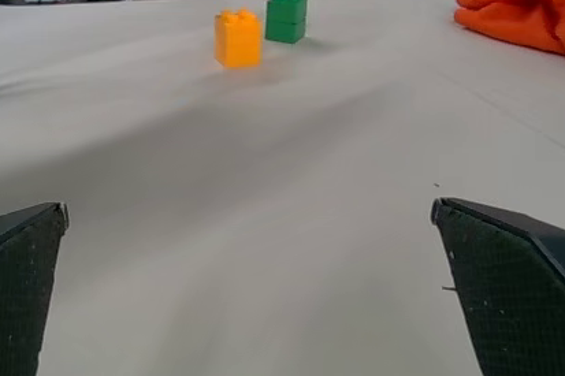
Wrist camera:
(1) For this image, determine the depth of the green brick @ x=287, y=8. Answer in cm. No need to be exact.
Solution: ~52 cm
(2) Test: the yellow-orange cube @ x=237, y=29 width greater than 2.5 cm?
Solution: Yes
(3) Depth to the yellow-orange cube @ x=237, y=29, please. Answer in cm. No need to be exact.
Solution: ~45 cm
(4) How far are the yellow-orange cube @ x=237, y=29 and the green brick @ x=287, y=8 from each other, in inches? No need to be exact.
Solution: ~4 in
